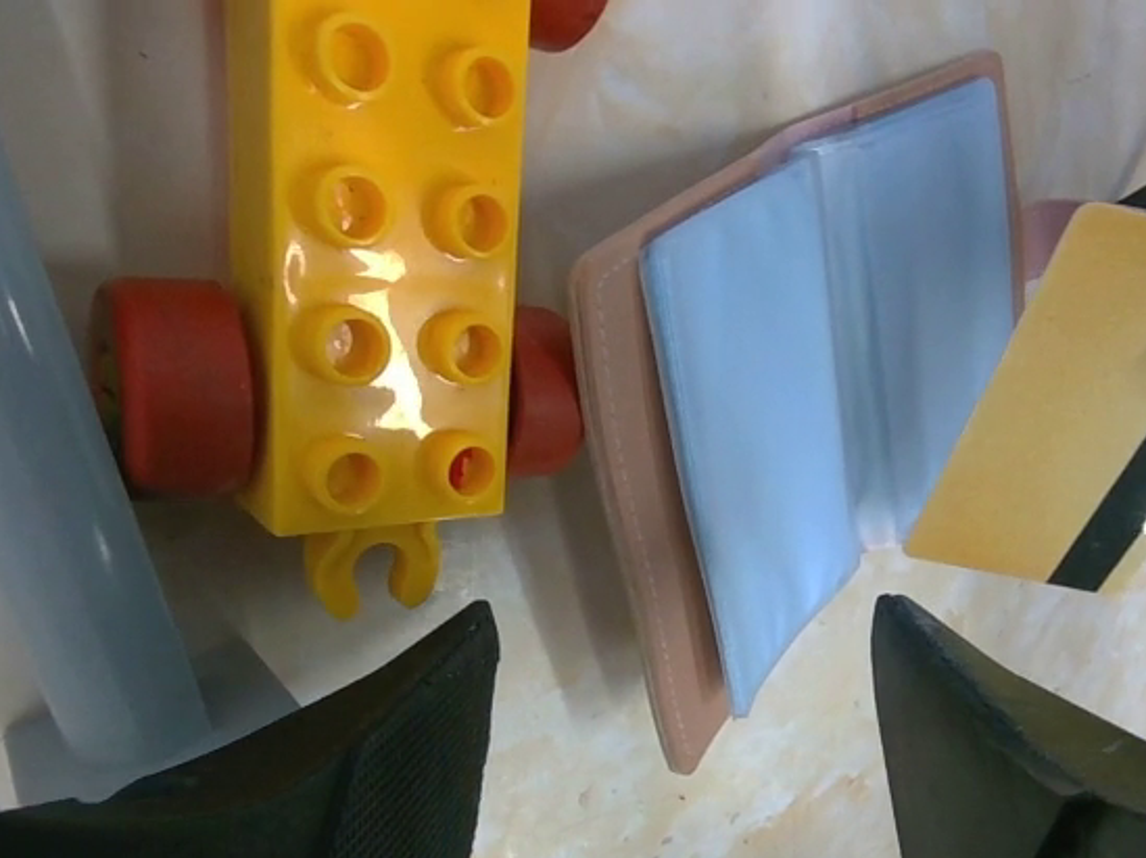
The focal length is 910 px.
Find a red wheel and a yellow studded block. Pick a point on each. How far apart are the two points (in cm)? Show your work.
Red wheel: at (176, 395), depth ≈ 10.0 cm
Yellow studded block: at (372, 82), depth ≈ 10.1 cm
Gap across the image ≈ 4.1 cm
Depth gap = 10.1 − 10.0 = 0.1 cm
Distance = √(gap across the image² + depth gap²) = √(4.1² + 0.1²) = 4.1 cm
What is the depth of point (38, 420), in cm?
9.3
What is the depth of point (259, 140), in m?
0.100
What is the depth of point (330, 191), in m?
0.103
